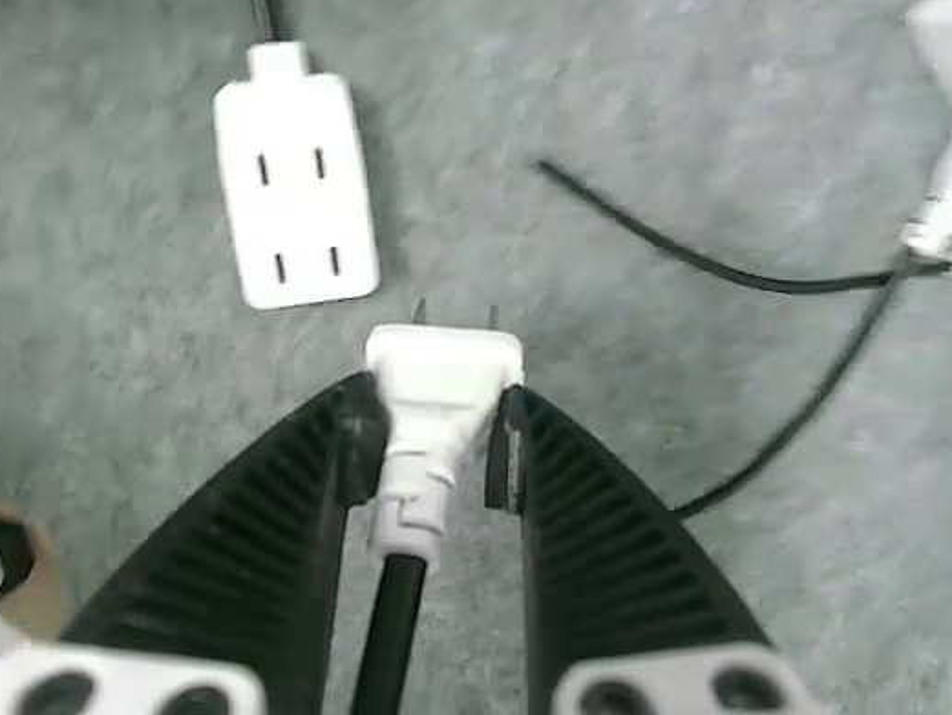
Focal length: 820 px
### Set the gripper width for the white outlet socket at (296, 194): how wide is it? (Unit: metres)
0.030 metres.

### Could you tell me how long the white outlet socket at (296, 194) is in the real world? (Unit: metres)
0.056 metres.

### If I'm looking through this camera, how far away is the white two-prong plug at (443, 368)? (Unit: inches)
4.9 inches.

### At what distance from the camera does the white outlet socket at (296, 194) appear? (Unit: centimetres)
17.7 centimetres.

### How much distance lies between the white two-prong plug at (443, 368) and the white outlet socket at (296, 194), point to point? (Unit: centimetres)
7.0 centimetres.

